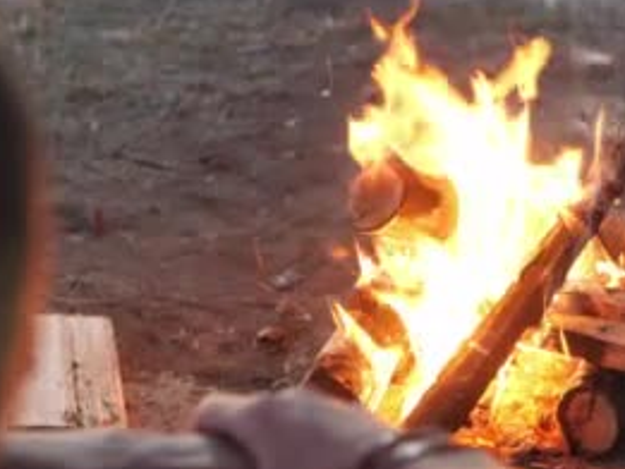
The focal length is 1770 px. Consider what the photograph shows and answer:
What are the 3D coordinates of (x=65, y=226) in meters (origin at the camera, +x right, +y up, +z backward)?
(-0.85, 0.03, -6.23)

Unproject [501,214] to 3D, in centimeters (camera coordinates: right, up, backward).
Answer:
(52, 6, -483)

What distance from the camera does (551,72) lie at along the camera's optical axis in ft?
25.2

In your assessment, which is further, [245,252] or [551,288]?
[245,252]

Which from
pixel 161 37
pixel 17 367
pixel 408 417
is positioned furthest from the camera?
pixel 161 37

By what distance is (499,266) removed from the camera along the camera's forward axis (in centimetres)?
475

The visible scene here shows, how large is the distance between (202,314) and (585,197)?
4.71 ft

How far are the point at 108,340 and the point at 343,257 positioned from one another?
46.5 inches

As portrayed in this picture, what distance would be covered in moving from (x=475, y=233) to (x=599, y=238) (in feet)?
1.54

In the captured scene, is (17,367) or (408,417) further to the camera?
(408,417)

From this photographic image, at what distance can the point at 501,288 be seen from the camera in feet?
15.3

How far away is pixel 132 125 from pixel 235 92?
516 millimetres

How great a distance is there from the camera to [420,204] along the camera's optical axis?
4.72 metres

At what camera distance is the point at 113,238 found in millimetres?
6128

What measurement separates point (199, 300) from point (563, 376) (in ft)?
4.74

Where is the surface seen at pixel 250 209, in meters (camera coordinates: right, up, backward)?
(-0.22, 0.09, -6.35)

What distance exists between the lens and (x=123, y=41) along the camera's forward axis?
27.0 ft

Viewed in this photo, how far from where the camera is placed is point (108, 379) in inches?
186

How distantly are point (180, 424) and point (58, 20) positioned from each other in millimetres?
4121

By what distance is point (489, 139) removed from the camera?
5060mm

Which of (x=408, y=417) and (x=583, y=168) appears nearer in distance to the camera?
(x=408, y=417)

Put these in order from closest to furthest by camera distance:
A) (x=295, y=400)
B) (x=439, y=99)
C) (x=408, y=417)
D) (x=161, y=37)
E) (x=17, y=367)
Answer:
1. (x=17, y=367)
2. (x=295, y=400)
3. (x=408, y=417)
4. (x=439, y=99)
5. (x=161, y=37)

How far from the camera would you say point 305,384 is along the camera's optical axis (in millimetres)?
4519
